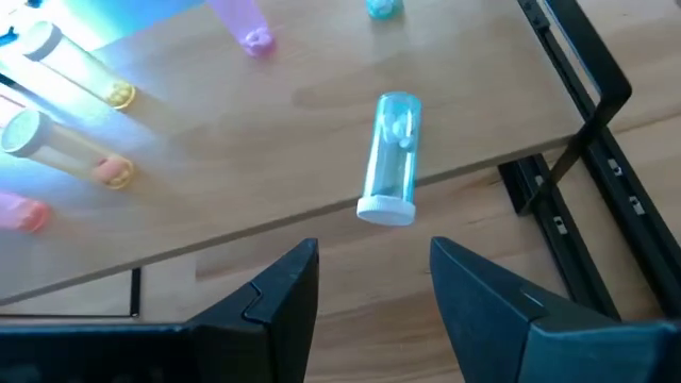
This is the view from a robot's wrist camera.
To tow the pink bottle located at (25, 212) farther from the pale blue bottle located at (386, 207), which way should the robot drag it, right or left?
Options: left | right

left

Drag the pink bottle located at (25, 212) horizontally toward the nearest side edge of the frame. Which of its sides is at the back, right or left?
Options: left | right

right

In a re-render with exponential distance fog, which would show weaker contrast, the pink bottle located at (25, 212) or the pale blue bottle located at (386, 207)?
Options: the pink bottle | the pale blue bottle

the pink bottle

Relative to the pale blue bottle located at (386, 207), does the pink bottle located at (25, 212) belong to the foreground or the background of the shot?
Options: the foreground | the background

the background

